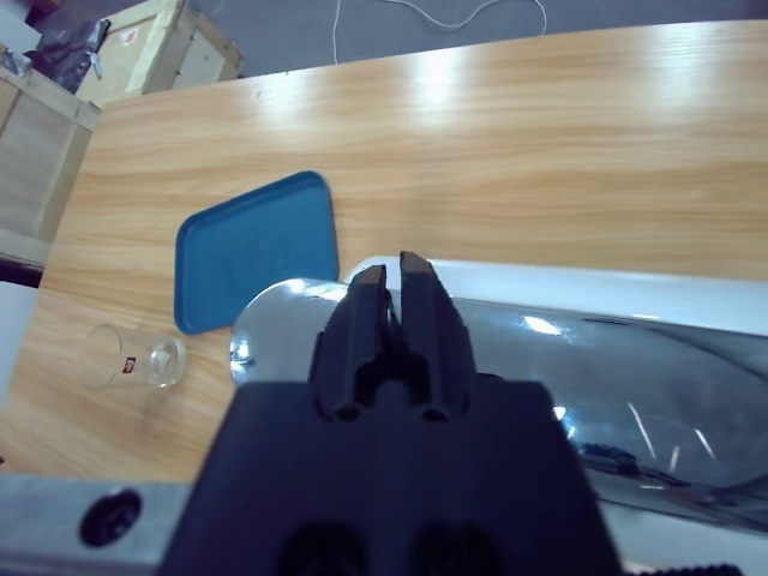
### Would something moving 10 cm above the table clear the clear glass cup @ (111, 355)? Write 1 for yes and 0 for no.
1

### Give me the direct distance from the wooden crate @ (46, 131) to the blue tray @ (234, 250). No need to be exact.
82 cm

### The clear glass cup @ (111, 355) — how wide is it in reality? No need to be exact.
6 cm

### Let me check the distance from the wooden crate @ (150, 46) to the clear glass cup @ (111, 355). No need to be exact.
132 cm

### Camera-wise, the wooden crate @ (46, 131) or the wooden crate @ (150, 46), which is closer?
the wooden crate @ (46, 131)

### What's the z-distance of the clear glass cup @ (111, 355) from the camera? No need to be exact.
38 cm

